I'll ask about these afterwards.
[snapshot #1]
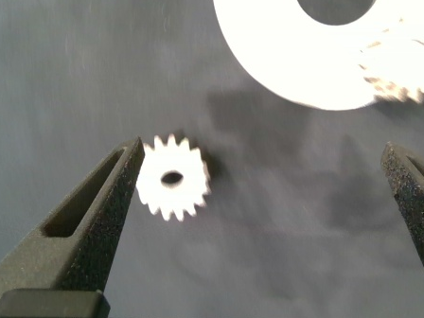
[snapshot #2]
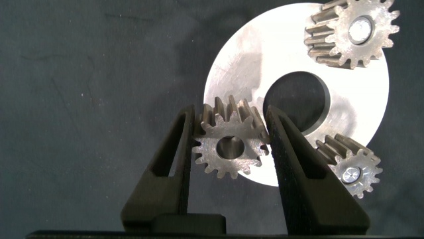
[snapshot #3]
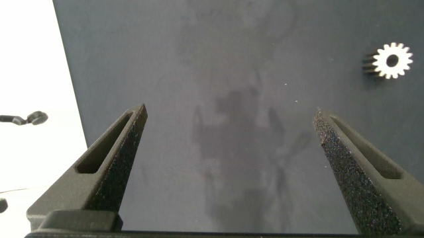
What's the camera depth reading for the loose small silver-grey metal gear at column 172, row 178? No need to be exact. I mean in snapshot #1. Measured from the camera, the loose small silver-grey metal gear at column 172, row 178 is 7 inches away.
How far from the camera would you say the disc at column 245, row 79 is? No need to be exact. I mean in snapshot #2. The depth of the disc at column 245, row 79 is 6 inches.
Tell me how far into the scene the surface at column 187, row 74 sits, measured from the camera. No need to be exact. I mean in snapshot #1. The depth of the surface at column 187, row 74 is 7 inches.
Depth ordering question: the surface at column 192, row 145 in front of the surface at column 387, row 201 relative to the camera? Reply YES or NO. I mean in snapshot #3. NO
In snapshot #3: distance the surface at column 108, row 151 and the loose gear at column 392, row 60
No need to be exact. The estimated distance from the loose gear at column 392, row 60 to the surface at column 108, row 151 is 13 inches.
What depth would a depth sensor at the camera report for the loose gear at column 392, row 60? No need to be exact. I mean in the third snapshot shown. Seen from the camera, the loose gear at column 392, row 60 lies at a depth of 11 inches.
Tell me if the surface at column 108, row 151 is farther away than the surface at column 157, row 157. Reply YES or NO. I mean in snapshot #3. NO
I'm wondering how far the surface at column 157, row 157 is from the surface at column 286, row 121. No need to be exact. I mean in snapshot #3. The distance separating the surface at column 286, row 121 and the surface at column 157, row 157 is roughly 8 inches.
